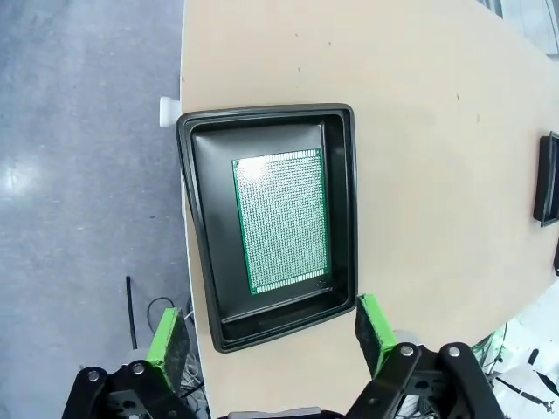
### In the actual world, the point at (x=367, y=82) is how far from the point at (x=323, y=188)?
That's roughly 11.2 cm.

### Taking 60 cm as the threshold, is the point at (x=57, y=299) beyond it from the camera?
Yes.

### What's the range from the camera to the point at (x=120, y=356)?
Looks like 113.1 cm.

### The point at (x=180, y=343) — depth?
I'd estimate 12.3 cm.

